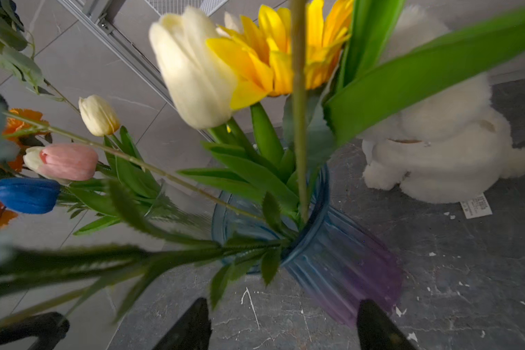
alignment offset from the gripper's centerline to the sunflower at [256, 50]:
0.014 m to the left / 0.089 m up
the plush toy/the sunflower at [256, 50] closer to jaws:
the sunflower
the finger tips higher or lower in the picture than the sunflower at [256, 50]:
lower
